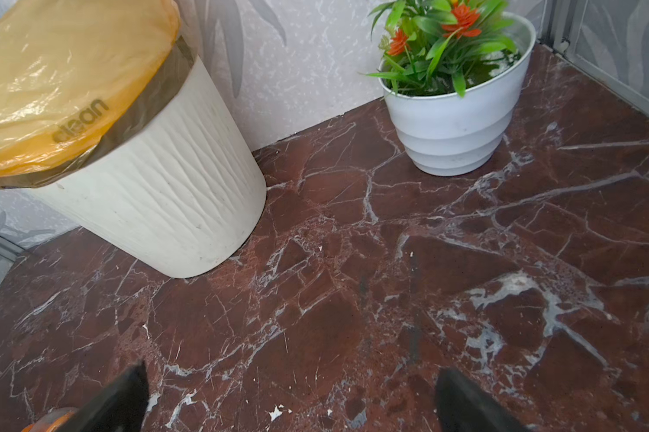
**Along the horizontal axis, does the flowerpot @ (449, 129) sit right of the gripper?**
Yes

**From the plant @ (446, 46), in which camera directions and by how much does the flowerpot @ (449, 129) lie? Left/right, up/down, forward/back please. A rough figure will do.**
Right: 1 in, down: 2 in, forward: 2 in

